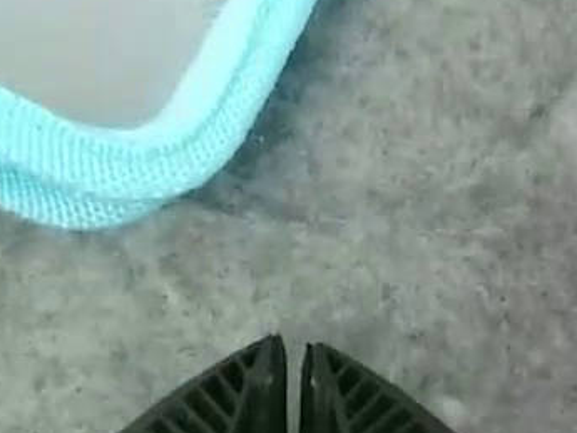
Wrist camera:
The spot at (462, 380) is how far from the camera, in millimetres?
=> 139 millimetres
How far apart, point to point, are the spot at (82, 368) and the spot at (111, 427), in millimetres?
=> 12 millimetres
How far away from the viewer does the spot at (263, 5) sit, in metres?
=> 0.137 metres
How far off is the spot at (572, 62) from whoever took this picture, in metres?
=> 0.152 metres
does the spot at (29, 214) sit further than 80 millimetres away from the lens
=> yes
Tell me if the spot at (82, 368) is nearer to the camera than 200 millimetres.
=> yes
